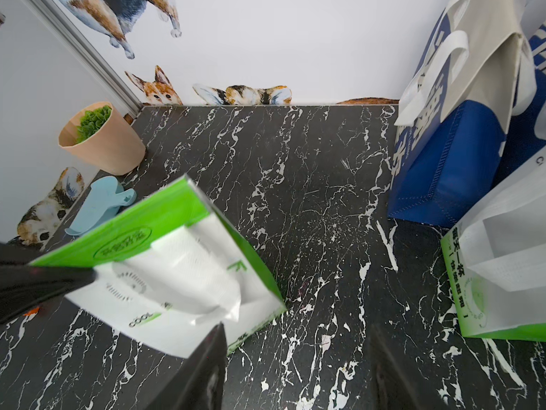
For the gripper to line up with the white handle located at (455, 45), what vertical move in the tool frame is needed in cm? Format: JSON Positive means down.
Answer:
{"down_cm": -11.0}
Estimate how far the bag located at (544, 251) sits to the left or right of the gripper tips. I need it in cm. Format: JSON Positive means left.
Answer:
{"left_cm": -16.9}
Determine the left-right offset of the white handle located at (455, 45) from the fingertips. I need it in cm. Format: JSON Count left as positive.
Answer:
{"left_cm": -13.9}
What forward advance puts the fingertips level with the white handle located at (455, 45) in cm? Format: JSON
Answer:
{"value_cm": 18.7}
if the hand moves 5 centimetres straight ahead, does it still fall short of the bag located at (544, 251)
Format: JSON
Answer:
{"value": true}
